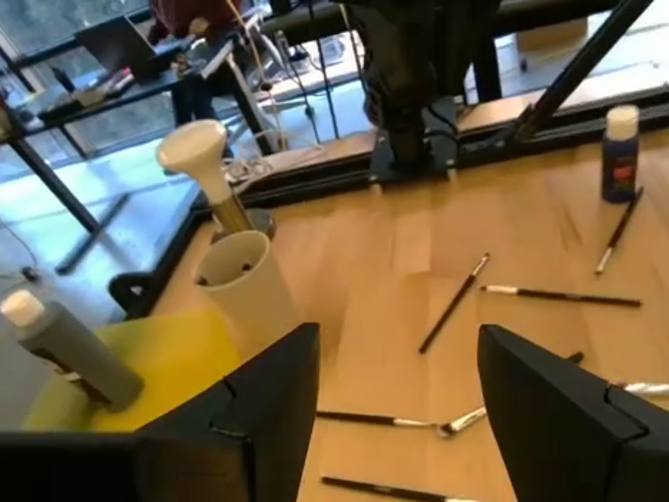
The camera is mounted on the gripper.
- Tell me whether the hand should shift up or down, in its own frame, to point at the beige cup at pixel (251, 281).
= Down.
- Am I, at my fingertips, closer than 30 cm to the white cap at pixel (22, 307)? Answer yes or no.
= No.
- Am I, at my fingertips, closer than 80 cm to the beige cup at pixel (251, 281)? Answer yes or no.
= Yes.
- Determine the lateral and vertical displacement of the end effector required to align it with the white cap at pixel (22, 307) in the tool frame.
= Left by 31.6 cm and down by 12.7 cm.
